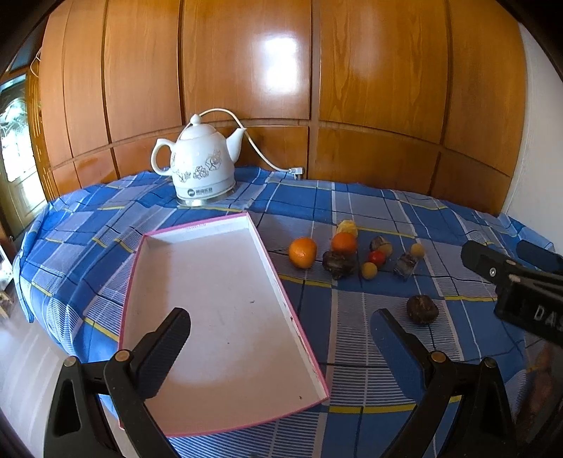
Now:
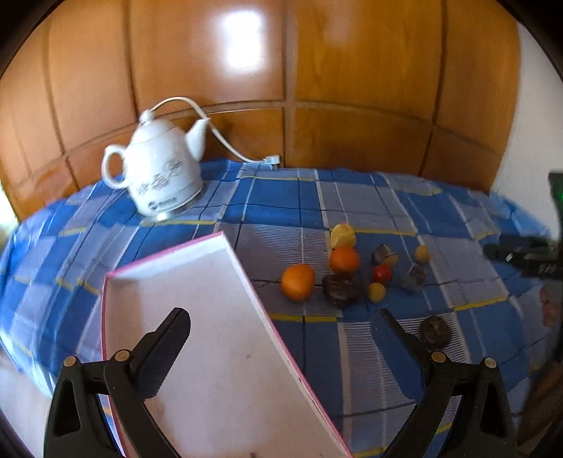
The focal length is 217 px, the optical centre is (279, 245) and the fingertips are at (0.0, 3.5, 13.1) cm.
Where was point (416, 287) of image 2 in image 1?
[406, 270]
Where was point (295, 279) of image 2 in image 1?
[300, 247]
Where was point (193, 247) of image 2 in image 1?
[221, 222]
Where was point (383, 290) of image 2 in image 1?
[375, 269]
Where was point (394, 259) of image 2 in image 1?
[389, 248]
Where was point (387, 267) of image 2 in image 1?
[382, 253]
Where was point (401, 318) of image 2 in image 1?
[391, 295]
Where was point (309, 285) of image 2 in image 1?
[311, 255]
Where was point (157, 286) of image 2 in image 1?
[187, 248]
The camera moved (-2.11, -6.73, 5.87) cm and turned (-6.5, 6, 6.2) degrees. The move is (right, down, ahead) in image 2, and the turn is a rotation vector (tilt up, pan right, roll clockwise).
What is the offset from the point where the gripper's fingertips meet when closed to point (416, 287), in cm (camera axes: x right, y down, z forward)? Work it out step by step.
Match in image 1: (406, 270)
Lens distortion: too large to triangulate
Depth ≈ 23.4 cm
Right of the camera ≈ 17.6 cm
Down from the camera ≈ 5.4 cm
Offset = (right, down, depth) - fingertips = (17.6, 5.4, 23.4) - (0.0, 3.5, 13.1) = (17.6, 1.9, 10.3) cm
Would the fingertips close on that exact spot? no
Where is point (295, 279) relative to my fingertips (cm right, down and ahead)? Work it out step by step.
Match in image 1: (300, 247)
Lens distortion: small
Corrected for the turn = (300, 247) rotated by (6.5, -6, -6.2) degrees = (276, 221)
Disparity in y = 221 - 279 = -58 px
Pixels from centre = 221 - 245 = -24 px
Depth = (focal length · move down - pixels from centre · move ahead) / disparity = (217 · (-6.73) - (-24) · 5.87) / (-58) = (-1460.41 - (-140.88)) / (-58) = -1319.53 / (-58) = 22.8 cm
Right of the camera = (x - centre x) · depth / focal length = (295 - 279) · 22.8 / 217 = 1.7 cm
Down from the camera = (y - centre y) · depth / focal length = (279 - 245) · 22.8 / 217 = 3.6 cm
Offset = (right, down, depth) - fingertips = (1.7, 3.6, 22.8) - (0.0, 3.5, 13.1) = (1.7, 0.1, 9.7) cm
Would the fingertips close on that exact spot? no
